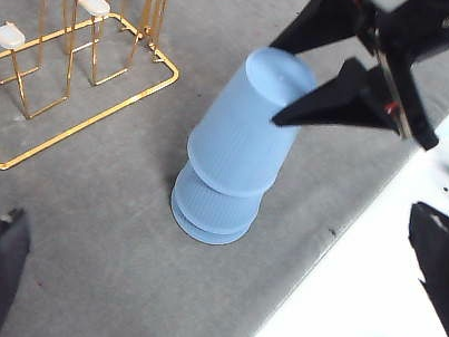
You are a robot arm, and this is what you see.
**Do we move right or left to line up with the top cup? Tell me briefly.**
Hmm, right.

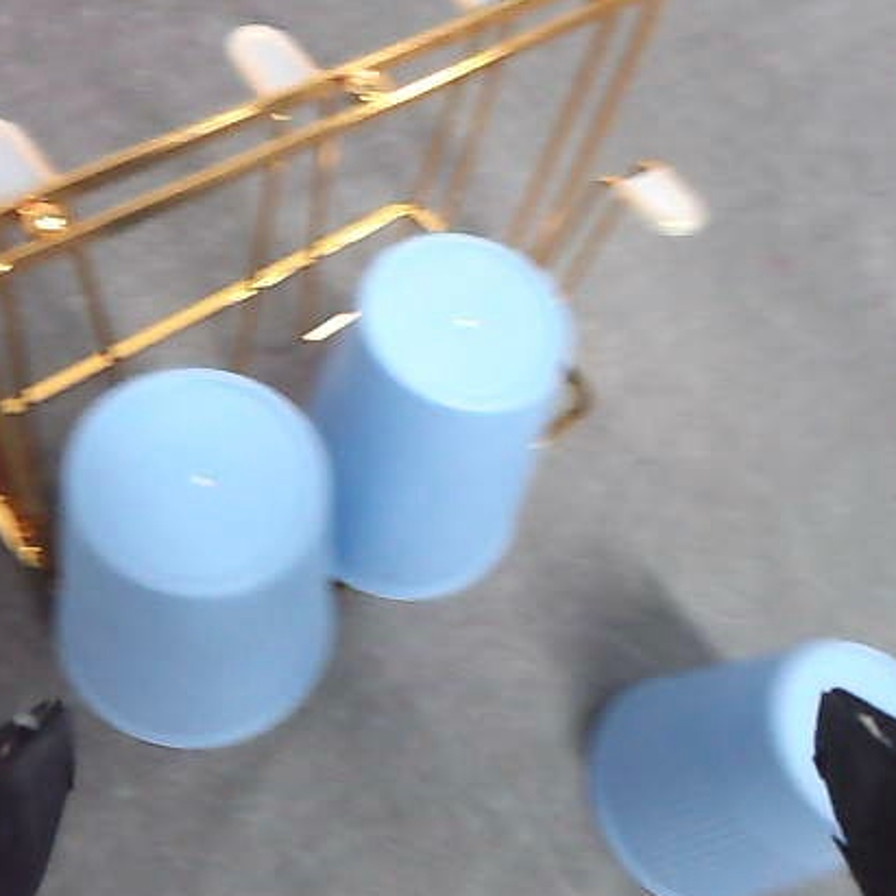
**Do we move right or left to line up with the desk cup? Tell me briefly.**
Hmm, right.

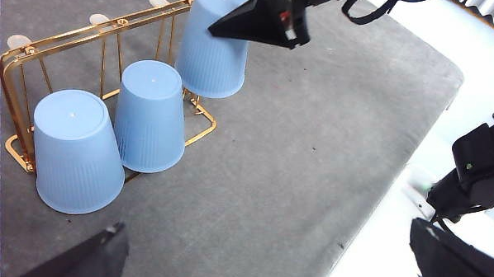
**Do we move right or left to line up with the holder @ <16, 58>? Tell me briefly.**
Hmm, left.

